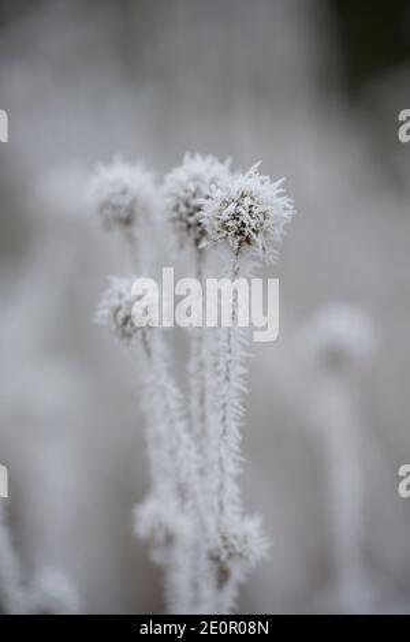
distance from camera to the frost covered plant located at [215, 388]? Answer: 201 millimetres
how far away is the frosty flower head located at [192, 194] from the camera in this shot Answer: 208 millimetres
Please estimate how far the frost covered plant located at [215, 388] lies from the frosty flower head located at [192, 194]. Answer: 49 millimetres
